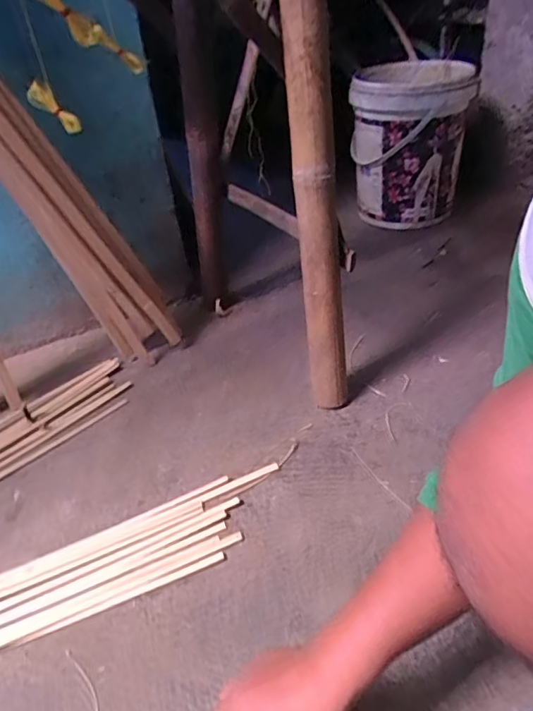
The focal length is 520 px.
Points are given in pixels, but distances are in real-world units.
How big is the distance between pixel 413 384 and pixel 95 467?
0.572 m

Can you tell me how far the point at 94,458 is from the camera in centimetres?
85.6

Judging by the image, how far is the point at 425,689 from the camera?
1.817ft

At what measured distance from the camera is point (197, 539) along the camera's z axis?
73.1 cm

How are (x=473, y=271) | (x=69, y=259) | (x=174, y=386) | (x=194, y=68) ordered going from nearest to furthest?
(x=69, y=259) < (x=174, y=386) < (x=194, y=68) < (x=473, y=271)

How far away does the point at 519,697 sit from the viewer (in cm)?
52.8

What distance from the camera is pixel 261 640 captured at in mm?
621

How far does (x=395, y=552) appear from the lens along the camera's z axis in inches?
17.72

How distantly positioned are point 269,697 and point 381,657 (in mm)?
96

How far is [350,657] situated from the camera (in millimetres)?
417

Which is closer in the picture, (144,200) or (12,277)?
(12,277)

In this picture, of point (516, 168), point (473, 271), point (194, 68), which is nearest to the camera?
point (194, 68)

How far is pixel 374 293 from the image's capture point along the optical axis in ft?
4.044

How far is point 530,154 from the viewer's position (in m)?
1.528

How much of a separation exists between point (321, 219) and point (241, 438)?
38.2 cm

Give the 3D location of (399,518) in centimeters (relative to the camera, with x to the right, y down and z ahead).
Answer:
(18.8, 23.0, 73.3)

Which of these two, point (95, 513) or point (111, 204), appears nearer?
point (95, 513)

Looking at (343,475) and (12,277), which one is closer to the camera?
(343,475)

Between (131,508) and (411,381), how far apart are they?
53.4 cm

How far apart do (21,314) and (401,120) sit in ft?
3.367

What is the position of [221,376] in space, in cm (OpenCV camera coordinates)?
(-9.0, 4.1, 103.0)

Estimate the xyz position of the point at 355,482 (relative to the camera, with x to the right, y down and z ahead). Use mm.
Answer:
(136, 193, 792)

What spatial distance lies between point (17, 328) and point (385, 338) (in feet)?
2.482
